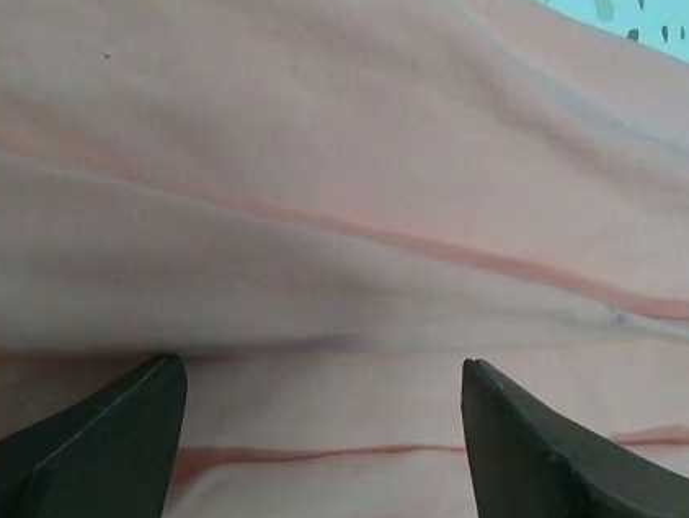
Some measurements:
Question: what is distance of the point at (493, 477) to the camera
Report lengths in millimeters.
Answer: 115 mm

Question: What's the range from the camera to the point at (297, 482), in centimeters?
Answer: 18.2 cm

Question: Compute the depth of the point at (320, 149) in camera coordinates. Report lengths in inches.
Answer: 6.6 in

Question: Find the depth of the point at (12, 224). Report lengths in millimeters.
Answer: 126 mm

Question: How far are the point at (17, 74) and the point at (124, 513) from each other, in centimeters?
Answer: 8.6 cm

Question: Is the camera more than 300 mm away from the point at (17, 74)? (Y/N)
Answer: N

